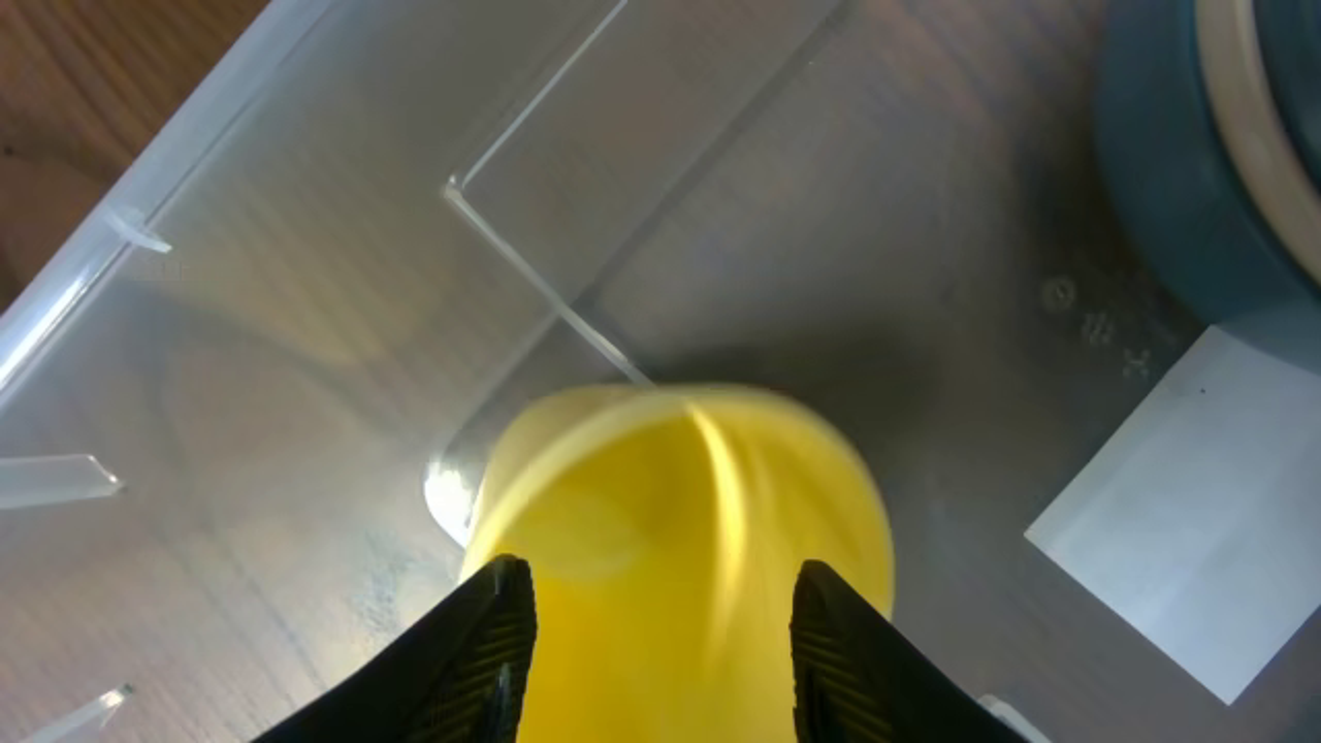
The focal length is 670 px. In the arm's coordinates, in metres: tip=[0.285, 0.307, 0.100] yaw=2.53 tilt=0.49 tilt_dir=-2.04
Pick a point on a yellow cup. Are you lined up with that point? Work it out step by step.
Yellow cup: pixel (667, 494)
Where the gripper would land: (679, 512)
Offset right in the picture ≈ -0.003 m
Offset up in the picture ≈ 0.005 m
Picture right, in the arm's axes = (cos(yaw), sin(yaw)) = (cos(2.53), sin(2.53)) = (-0.819, 0.574)
Picture up, in the arm's axes = (-sin(yaw), cos(yaw)) = (-0.574, -0.819)
Move = offset right · picture right + offset up · picture up = -0.003 · (-0.819, 0.574) + 0.005 · (-0.574, -0.819) = (0.000, -0.006) m
Goal = tip + move = (0.285, 0.307) + (0.000, -0.006) = (0.285, 0.301) m
Length of the move = √(0.000² + (-0.006)²) = 0.006 m
Lined up (within 0.02 m)? 0.006 < 0.02, so yes
